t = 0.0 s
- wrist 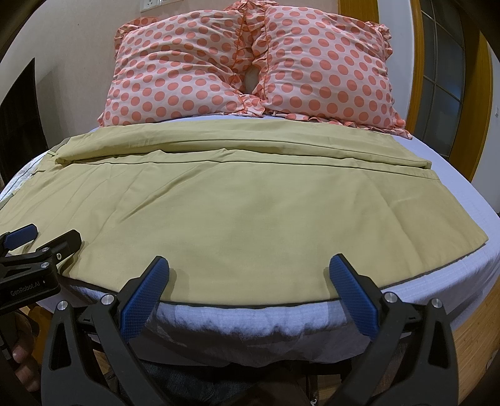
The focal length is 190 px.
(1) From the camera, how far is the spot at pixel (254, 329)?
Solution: Relative to the camera, the spot at pixel (254, 329) sits at a depth of 8.4 cm.
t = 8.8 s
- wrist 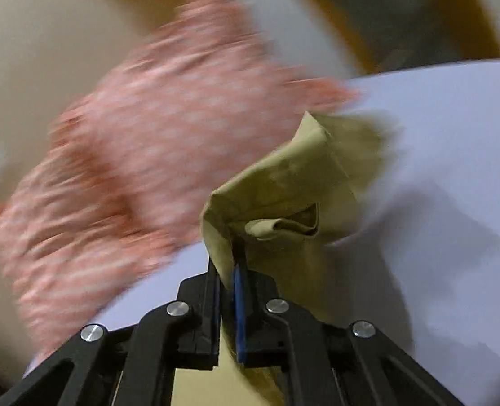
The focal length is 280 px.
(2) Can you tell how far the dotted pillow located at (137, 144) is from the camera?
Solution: Looking through the camera, the dotted pillow located at (137, 144) is about 43.4 cm away.
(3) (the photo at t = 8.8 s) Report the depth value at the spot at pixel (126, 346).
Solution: From the look of it, the spot at pixel (126, 346) is 6.5 cm from the camera.
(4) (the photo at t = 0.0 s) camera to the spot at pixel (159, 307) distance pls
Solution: From the lens, the spot at pixel (159, 307) is about 8.8 cm away.
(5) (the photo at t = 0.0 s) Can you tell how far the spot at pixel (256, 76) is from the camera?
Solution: From where the picture was taken, the spot at pixel (256, 76) is about 49.0 cm away.
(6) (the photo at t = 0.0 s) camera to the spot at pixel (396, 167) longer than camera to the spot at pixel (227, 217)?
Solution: Yes
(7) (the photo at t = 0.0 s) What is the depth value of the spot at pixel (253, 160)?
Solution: The spot at pixel (253, 160) appears at a camera distance of 22.3 cm.
